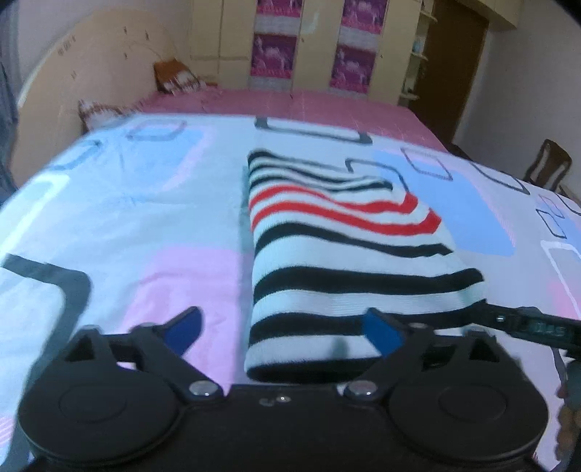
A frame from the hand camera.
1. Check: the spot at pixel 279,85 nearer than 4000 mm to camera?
yes
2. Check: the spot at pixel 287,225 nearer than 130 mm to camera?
no
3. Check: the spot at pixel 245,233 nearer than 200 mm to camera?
no
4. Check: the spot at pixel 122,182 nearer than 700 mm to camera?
yes
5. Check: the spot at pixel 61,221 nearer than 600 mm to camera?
yes
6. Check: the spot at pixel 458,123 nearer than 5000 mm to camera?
yes
